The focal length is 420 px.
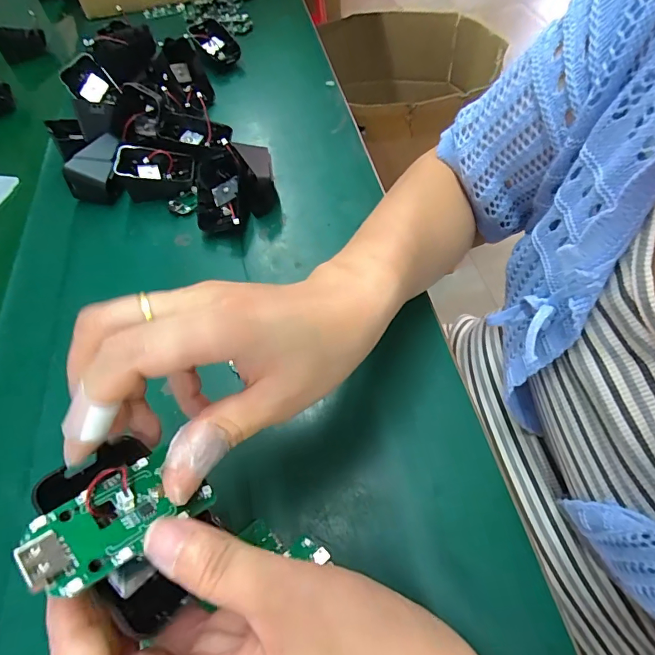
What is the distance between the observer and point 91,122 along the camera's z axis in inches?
15.86

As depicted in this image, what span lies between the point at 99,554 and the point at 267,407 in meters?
0.074

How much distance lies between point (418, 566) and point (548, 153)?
0.242 meters

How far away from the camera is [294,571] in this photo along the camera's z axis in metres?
0.140

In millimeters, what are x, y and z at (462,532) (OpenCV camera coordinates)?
(78, 118, 251)

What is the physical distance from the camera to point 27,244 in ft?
1.302

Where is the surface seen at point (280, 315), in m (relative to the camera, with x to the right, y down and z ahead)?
(-0.019, -0.005, 0.167)

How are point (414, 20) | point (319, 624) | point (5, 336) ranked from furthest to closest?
point (414, 20) > point (5, 336) > point (319, 624)

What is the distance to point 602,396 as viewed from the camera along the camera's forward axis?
0.703 feet

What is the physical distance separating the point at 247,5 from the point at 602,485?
76.5 centimetres

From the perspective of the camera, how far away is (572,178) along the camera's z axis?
0.221 meters

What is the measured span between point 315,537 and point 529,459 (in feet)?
0.524

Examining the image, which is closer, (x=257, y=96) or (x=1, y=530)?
(x=1, y=530)

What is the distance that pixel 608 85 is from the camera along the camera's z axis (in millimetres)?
197

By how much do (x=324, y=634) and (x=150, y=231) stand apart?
13.90 inches

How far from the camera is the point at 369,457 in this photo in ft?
0.886

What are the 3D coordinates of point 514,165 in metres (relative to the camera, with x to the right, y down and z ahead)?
(0.115, -0.101, 0.261)

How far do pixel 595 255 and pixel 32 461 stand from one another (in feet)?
1.147

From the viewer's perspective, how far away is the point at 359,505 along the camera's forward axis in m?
0.255

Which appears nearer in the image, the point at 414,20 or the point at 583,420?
the point at 583,420

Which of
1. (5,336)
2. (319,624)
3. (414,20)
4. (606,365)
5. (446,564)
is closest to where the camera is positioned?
(319,624)

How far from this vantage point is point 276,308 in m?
0.169
